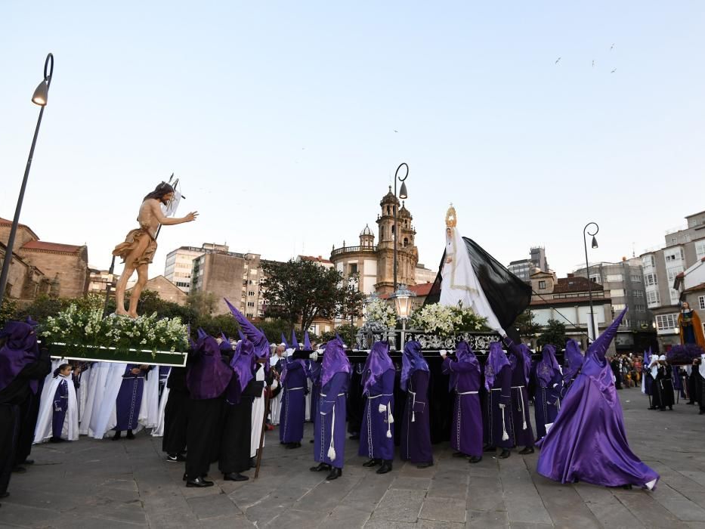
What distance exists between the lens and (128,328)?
19.2 ft

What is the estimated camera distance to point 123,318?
19.9 ft

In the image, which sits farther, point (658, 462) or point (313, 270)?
point (313, 270)

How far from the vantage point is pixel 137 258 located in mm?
7701

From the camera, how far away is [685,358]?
1389cm

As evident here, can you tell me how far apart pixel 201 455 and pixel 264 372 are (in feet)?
5.44

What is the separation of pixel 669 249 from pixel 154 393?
219ft

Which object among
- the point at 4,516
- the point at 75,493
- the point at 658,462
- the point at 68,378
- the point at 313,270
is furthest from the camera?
the point at 313,270

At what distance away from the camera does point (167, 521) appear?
15.8 feet

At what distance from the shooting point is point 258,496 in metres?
5.73

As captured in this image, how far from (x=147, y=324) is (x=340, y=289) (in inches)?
1179

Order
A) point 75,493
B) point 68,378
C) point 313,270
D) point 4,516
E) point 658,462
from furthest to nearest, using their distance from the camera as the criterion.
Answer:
1. point 313,270
2. point 68,378
3. point 658,462
4. point 75,493
5. point 4,516

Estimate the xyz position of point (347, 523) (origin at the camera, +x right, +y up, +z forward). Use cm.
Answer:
(-5, -282, 480)

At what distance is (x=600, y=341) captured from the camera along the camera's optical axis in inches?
241

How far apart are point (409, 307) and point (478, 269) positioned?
208 cm

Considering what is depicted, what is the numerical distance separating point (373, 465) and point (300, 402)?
249 centimetres

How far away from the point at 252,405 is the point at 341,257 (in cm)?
6805

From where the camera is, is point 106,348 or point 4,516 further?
point 106,348

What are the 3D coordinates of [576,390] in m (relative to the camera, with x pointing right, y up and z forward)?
(3.15, -1.77, 6.25)

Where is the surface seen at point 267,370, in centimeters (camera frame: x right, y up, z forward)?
(-147, -184, 761)

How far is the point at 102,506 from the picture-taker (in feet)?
17.1

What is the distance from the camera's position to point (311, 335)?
55.9 metres

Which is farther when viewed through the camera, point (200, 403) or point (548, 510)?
point (200, 403)
